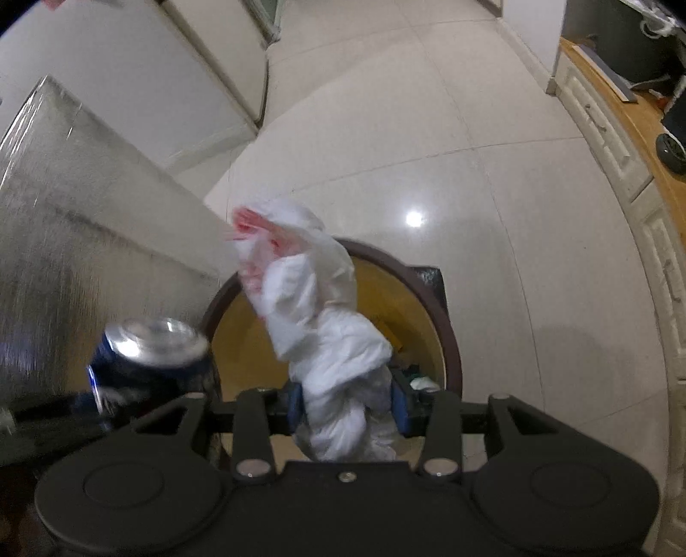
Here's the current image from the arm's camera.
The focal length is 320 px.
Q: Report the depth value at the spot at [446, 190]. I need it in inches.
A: The depth is 31.5 in.
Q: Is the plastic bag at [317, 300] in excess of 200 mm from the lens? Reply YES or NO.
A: NO
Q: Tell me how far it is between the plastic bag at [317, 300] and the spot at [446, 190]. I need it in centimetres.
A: 79.1 cm or so.
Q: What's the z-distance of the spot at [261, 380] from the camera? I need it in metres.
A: It's about 0.380 m away.
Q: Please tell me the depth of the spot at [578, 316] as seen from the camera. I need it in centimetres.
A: Roughly 63.9 cm.
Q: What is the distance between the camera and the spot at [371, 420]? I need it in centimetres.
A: 12.0 cm.
